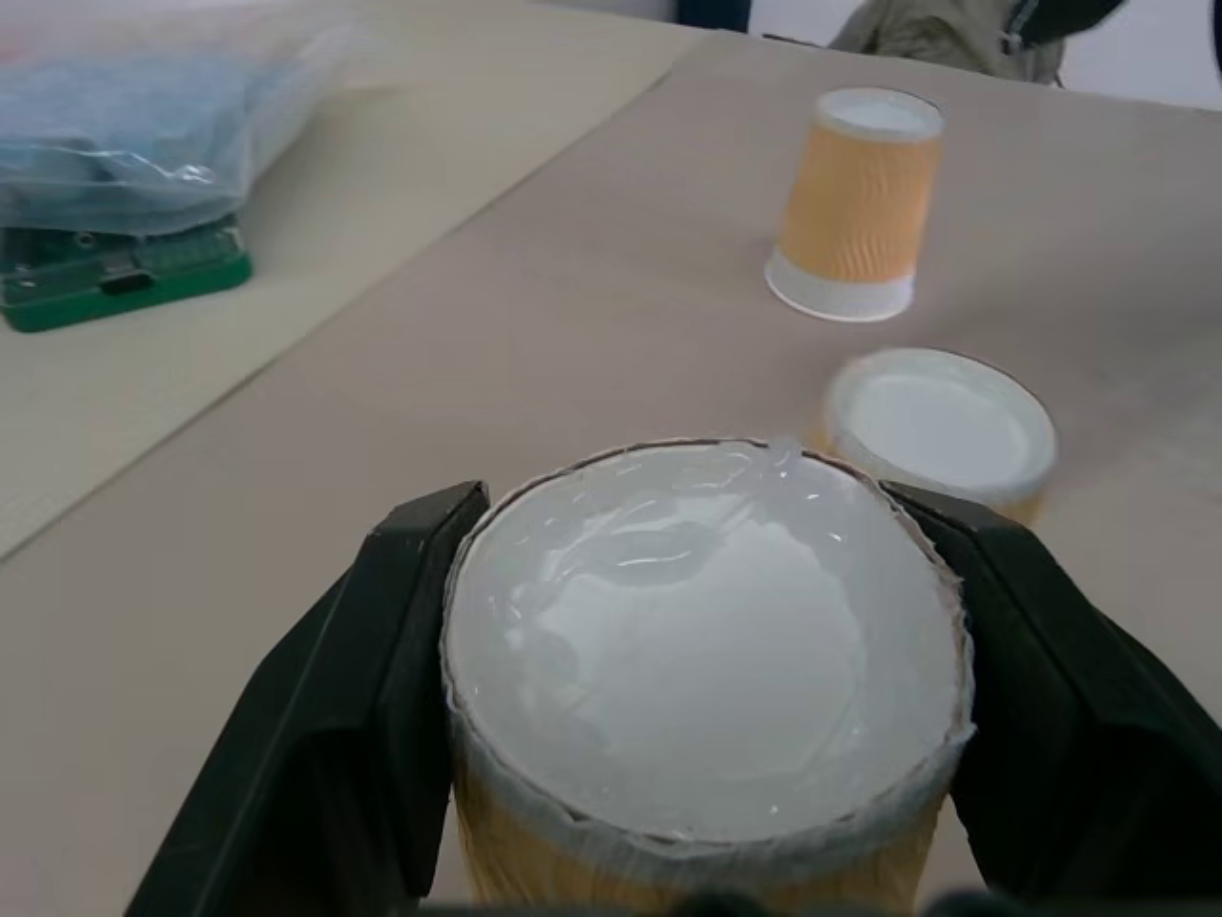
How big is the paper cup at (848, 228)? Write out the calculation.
Actual size ~ 10.0 cm
Opposite edges: (831, 318), (877, 88)
Apparent size = sqrt((877 - 831)**2 + (318 - 88)**2) = 235 px
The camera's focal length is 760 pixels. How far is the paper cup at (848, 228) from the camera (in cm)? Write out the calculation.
Depth = focal length * actual size / apparent size = 760 * 10.0 / 235 = 32.3 cm
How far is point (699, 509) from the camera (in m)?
0.08
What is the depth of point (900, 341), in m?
0.34
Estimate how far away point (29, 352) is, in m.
0.32
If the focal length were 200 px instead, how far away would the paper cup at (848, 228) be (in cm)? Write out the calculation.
Depth = focal length * actual size / apparent size = 200 * 10.0 / 235 = 8.5 cm
